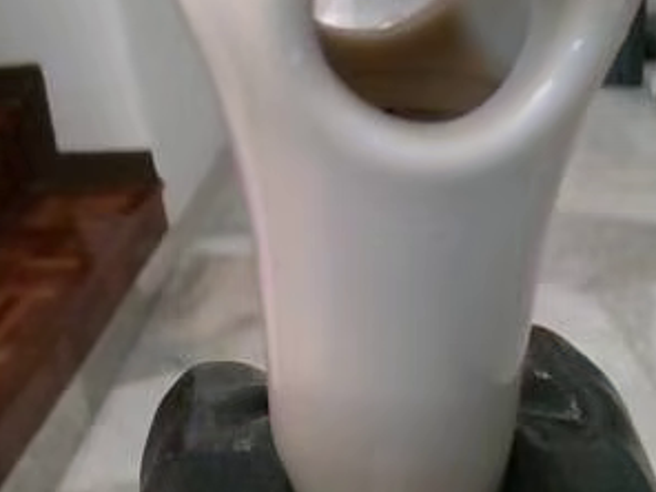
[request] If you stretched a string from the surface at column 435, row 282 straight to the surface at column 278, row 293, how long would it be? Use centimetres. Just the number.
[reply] 1.2
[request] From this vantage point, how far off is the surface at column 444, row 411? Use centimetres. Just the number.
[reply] 6.8
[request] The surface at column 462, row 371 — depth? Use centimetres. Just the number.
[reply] 6.7
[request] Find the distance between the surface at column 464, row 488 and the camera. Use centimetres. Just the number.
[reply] 7.3
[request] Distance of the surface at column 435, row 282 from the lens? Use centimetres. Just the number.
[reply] 6.3
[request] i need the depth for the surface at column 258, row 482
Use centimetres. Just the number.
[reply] 7.0
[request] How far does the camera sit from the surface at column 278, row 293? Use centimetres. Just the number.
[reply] 6.7
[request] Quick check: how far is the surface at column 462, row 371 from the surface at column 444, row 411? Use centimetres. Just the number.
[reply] 0.4
